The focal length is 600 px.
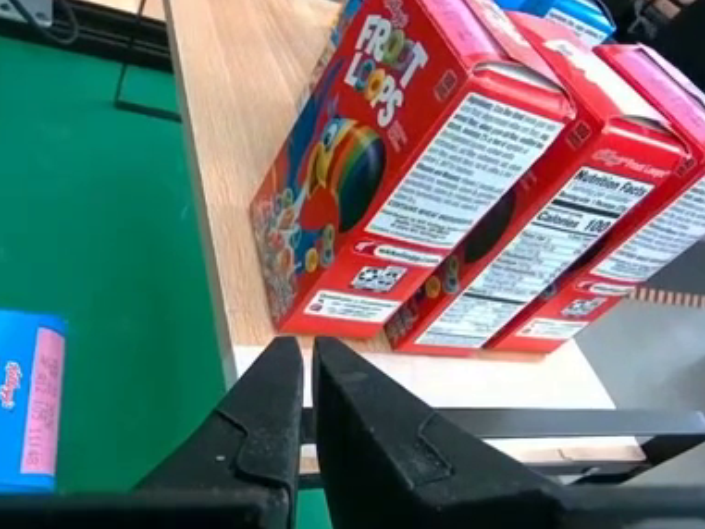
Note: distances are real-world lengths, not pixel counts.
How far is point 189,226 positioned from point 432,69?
32.3cm

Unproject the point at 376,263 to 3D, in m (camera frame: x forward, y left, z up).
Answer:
(0.210, -0.007, 0.000)

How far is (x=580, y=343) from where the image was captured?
7.003 ft

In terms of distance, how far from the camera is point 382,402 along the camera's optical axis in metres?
0.08

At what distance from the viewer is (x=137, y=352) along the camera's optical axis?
14.25 inches

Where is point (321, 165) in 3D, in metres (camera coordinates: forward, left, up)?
(0.218, 0.012, 0.036)

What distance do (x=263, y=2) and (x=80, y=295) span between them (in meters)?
0.25

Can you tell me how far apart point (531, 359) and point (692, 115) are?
0.12m

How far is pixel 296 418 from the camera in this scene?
7.5cm

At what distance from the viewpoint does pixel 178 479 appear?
0.190 ft

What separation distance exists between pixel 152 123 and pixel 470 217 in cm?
40.4

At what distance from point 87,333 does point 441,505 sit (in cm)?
34.3

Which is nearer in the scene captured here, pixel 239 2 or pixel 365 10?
pixel 365 10

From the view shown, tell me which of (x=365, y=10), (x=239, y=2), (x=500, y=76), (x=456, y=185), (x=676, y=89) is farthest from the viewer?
(x=239, y=2)

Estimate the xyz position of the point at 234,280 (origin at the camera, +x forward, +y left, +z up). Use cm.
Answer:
(24.1, 4.8, -0.6)

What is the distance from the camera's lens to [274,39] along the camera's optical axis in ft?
1.34

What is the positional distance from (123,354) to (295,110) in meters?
0.18

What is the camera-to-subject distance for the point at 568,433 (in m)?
0.23

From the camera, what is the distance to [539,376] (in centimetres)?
29.4

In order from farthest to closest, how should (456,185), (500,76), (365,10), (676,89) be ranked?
(676,89), (365,10), (456,185), (500,76)

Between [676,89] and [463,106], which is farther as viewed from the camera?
[676,89]

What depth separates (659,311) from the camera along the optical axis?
2.57 meters
